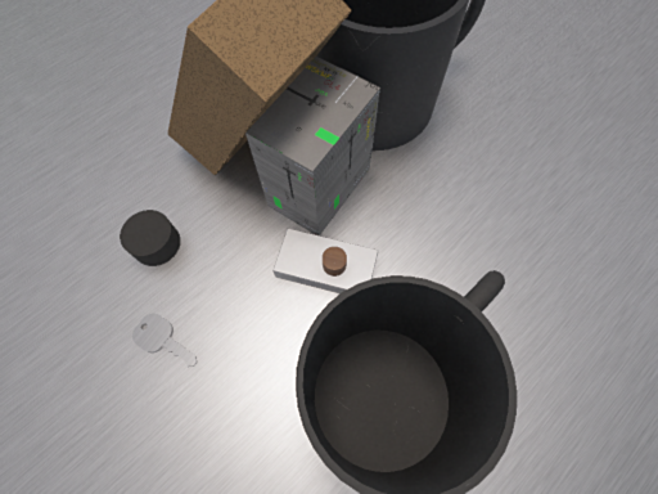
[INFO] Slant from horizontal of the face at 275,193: 90°
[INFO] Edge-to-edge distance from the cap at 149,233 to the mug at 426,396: 4.7 in
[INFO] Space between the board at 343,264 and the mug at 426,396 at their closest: 0.6 in
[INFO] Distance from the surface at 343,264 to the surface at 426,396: 3.5 in
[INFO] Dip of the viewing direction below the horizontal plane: 67°
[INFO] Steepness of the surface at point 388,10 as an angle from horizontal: 89°
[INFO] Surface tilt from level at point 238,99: 90°
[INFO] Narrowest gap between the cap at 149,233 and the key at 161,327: 1.3 in
